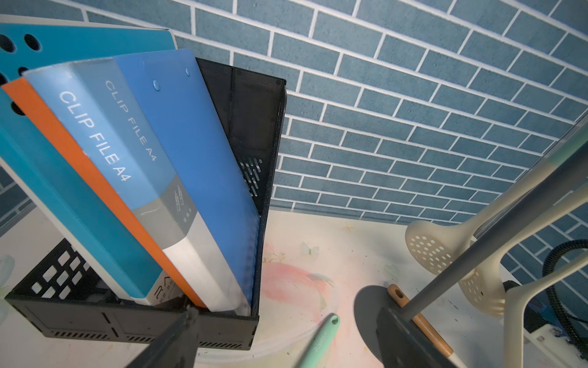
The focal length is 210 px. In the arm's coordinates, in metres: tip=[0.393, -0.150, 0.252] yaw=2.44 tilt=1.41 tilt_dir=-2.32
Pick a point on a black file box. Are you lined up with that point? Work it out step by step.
Black file box: pixel (248, 105)
Where the gripper would land if lowered vertically: below the image
Offset right in the image ≈ -0.064 m
Offset up in the image ≈ 0.316 m
Image right, in the arm's axes = (cos(yaw), sin(yaw)) = (cos(2.44), sin(2.44)) = (-0.764, 0.645)
Image up, in the arm's axes = (-sin(yaw), cos(yaw)) = (-0.645, -0.764)
Move = offset right × image right + offset up × image up = -0.064 × (-0.764, 0.645) + 0.316 × (-0.645, -0.764) = (-0.155, -0.283) m
Target = tip + move = (0.393, -0.150) + (-0.155, -0.283) = (0.238, -0.433) m
Length of the move = √((-0.155)² + (-0.283)²) = 0.323 m
Lined up (within 0.02 m)? 0.323 ≥ 0.02, so no
